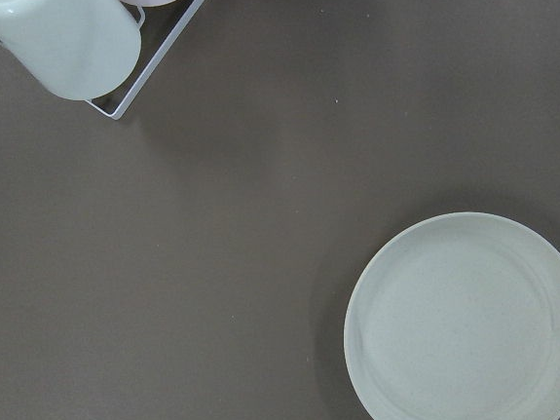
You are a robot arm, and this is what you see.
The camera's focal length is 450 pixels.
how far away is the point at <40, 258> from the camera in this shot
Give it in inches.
Measured from the camera, the point at <40, 258> is 15.0 in away.

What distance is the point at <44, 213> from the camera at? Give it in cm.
The point at <44, 213> sits 38.0 cm from the camera.

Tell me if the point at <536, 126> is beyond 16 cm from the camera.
Yes

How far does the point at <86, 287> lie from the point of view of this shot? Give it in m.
The point at <86, 287> is at a depth of 0.382 m.

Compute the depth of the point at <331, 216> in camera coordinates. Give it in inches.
The camera is separated from the point at <331, 216> by 15.1 in.

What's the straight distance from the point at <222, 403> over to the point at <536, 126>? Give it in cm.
The point at <222, 403> and the point at <536, 126> are 35.6 cm apart.

